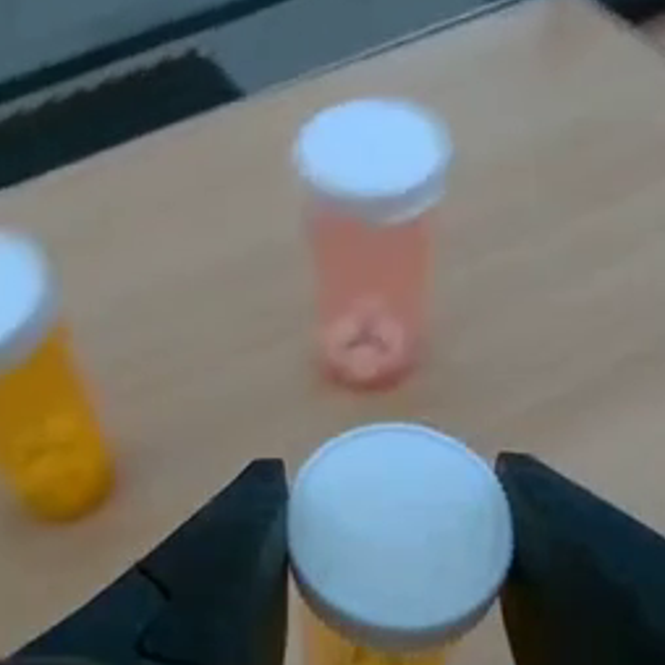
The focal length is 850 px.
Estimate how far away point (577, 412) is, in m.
0.188
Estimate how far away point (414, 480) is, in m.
0.098
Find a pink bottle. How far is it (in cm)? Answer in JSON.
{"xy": [370, 150], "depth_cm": 15.2}
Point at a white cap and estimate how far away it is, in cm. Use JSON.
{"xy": [399, 527], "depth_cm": 9.4}
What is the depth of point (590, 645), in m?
0.073
